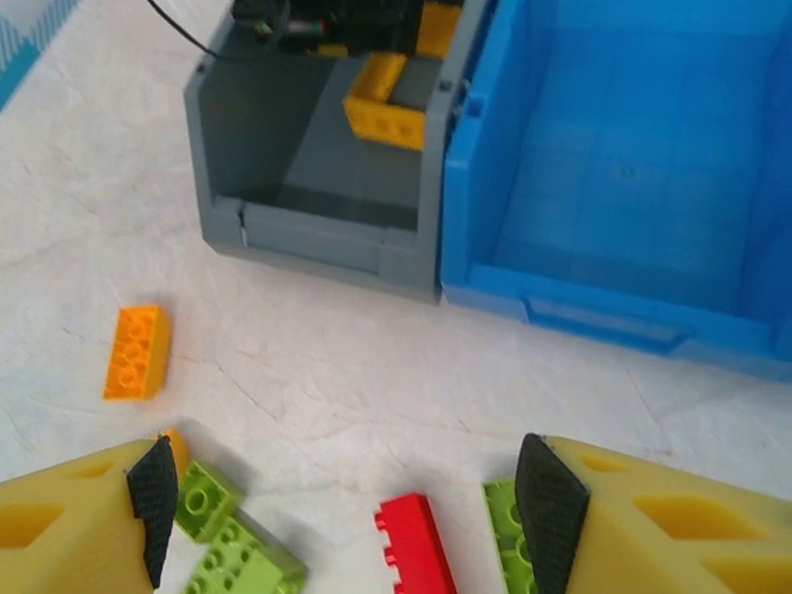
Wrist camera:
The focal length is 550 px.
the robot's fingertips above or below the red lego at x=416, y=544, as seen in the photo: above
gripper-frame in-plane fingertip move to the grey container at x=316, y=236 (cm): 1.3 left, 5.3 down
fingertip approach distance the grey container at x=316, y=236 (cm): 21.6
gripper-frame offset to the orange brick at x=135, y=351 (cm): 13.6 left, 14.5 down, 23.3 forward
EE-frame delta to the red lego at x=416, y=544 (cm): 3.5 right, 16.0 down, 10.3 forward
